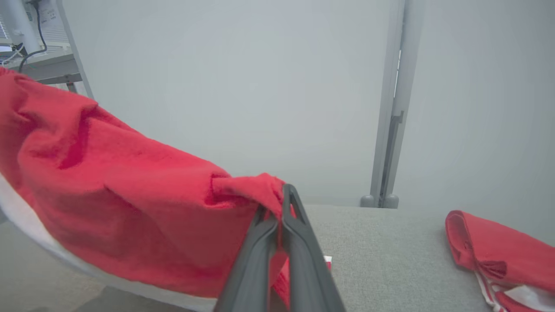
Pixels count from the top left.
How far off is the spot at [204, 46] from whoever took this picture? The camera is 59.8 cm from the spot at [204, 46].
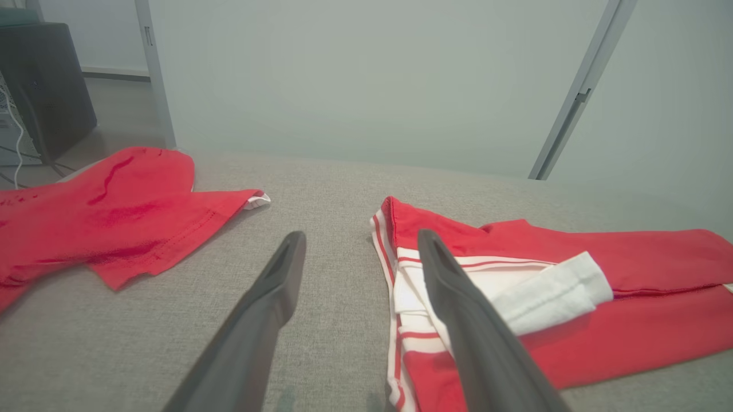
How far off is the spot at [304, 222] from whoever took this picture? The camera is 26.8 cm from the spot at [304, 222].
